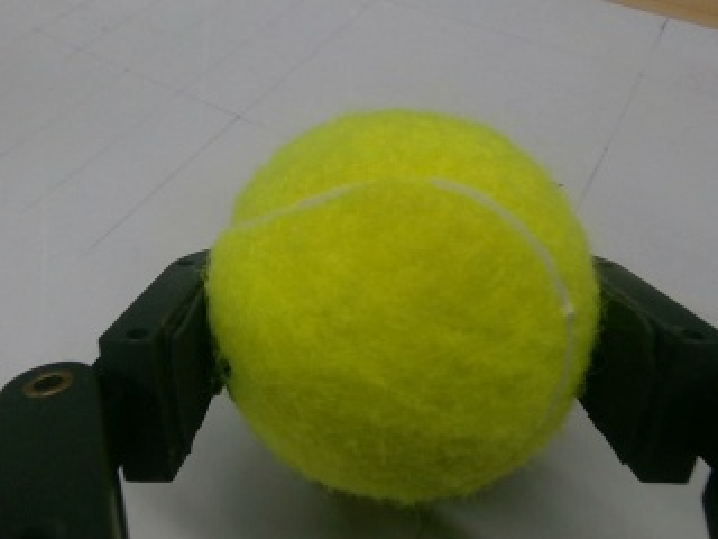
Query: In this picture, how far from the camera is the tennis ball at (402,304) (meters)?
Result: 0.050
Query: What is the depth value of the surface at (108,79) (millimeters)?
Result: 193
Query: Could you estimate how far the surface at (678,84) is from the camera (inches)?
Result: 7.6
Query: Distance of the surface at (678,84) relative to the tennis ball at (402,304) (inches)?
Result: 8.0
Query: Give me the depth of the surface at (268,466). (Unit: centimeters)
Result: 11.1
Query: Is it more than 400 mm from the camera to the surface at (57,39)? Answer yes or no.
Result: No
